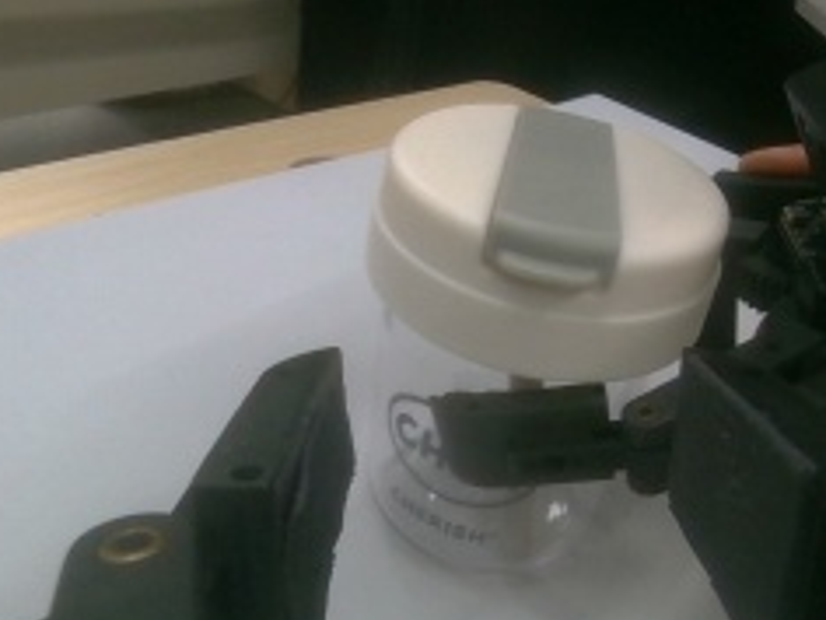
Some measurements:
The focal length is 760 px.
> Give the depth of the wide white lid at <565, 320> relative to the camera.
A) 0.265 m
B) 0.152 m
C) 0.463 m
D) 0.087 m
B) 0.152 m
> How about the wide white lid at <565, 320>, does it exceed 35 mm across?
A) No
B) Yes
B) Yes
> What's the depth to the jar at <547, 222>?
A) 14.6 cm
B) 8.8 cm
A) 14.6 cm
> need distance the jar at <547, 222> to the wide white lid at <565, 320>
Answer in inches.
0.8 in
